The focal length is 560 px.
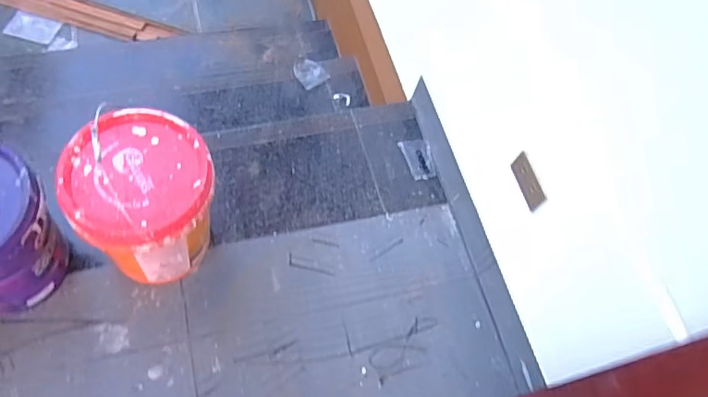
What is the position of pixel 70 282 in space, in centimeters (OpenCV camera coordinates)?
(-69.2, 20.7, 132.8)

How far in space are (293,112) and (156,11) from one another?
891 millimetres

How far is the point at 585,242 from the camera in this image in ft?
3.799

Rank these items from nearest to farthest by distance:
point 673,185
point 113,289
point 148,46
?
point 673,185 < point 113,289 < point 148,46

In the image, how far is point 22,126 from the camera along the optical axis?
1.644m

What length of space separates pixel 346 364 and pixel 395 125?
707 millimetres

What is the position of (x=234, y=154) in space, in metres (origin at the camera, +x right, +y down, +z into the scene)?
(-0.340, -0.125, 1.570)

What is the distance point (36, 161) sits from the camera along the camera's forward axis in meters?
1.611

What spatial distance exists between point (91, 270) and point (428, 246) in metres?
0.869

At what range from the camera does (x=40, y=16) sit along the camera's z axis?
215.9 centimetres

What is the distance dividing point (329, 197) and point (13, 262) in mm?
790

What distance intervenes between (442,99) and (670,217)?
0.705 m

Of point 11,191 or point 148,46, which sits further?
point 148,46

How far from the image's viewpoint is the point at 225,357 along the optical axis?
132.9 centimetres

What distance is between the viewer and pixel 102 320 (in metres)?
1.308

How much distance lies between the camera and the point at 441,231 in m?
1.559

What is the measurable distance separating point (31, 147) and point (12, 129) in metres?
0.084

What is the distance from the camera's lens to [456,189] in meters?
1.586

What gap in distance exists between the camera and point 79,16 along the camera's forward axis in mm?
2151

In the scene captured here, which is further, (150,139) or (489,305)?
(489,305)

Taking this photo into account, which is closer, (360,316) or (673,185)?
(673,185)

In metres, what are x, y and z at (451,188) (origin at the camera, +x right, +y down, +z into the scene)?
(0.269, -0.028, 1.596)

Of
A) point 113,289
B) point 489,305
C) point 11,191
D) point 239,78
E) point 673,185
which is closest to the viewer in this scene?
point 673,185
